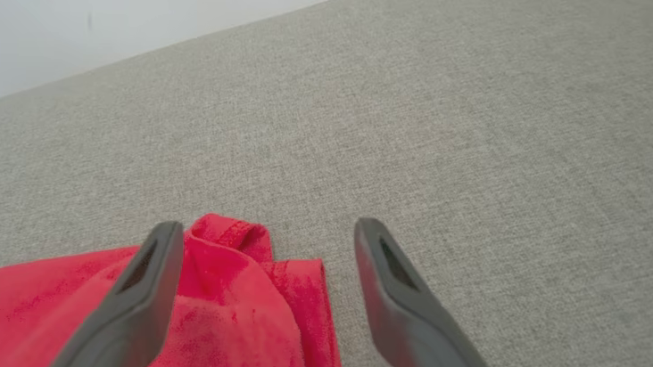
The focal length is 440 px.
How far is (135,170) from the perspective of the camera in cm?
22.6

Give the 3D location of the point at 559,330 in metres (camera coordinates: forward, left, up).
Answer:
(0.138, -0.072, -0.046)

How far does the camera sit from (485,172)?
19.0 cm

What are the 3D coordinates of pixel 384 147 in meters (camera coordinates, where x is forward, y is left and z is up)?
(0.210, -0.026, 0.017)

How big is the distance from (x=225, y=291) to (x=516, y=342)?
97mm

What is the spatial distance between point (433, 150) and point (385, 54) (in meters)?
0.098

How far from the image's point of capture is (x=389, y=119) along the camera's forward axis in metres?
0.225

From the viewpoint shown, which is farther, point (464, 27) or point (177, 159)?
point (464, 27)

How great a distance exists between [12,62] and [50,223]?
436mm

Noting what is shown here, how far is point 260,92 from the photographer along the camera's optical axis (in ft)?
0.873

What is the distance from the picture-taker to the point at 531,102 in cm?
22.0

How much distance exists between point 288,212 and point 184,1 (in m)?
0.425

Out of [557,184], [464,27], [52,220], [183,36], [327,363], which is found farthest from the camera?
[183,36]

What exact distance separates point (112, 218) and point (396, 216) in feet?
0.432

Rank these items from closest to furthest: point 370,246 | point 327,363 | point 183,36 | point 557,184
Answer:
1. point 370,246
2. point 327,363
3. point 557,184
4. point 183,36

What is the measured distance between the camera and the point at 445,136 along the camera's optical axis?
0.209 m

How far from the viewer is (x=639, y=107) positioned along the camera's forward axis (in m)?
0.209

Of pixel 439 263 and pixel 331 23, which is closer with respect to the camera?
pixel 439 263

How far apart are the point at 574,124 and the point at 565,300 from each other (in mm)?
93

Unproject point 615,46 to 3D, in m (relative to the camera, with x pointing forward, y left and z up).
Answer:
(0.251, -0.153, 0.072)

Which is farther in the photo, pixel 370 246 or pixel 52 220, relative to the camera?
pixel 52 220

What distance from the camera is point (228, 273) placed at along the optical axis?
0.157 m

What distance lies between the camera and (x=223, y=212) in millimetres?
192
